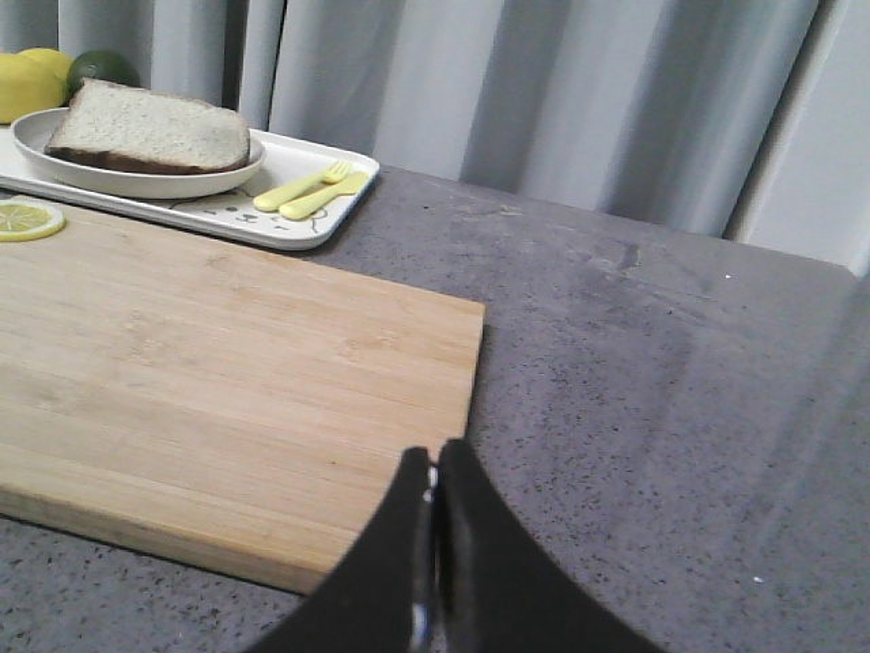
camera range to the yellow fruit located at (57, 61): 651 mm
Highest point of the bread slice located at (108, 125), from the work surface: 65 mm
